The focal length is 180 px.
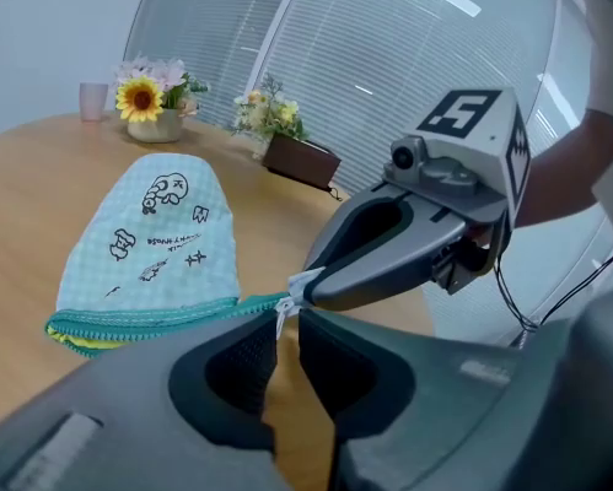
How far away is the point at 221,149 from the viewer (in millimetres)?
437

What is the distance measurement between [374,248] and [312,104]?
744 mm

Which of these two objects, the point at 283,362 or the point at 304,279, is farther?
the point at 283,362

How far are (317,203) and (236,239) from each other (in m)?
0.258

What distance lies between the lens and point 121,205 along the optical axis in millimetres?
113

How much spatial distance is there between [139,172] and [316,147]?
0.424 meters

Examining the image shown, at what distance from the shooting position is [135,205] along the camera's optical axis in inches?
4.56

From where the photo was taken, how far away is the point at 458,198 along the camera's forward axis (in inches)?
3.77

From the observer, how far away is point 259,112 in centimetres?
34.1

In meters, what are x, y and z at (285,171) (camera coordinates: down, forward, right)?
(-0.203, 0.478, -0.056)

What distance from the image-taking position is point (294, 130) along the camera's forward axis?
0.412m

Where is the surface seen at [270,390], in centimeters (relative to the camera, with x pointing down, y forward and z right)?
(10.9, 12.1, -2.4)

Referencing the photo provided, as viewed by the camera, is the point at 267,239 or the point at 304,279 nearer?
the point at 304,279

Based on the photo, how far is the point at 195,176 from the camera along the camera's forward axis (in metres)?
0.151

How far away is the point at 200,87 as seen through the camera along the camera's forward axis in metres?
0.326

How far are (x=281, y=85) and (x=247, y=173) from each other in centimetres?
52.4

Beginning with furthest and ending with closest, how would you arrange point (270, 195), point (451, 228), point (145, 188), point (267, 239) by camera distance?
point (270, 195)
point (267, 239)
point (145, 188)
point (451, 228)

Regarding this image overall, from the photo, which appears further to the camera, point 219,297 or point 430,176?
point 219,297

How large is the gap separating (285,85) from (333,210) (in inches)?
23.26

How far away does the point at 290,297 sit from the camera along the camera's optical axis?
0.124m

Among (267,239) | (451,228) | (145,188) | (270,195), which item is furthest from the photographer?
(270,195)

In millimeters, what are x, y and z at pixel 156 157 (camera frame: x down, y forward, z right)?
(-80, 131, -142)

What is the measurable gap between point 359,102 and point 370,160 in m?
0.231
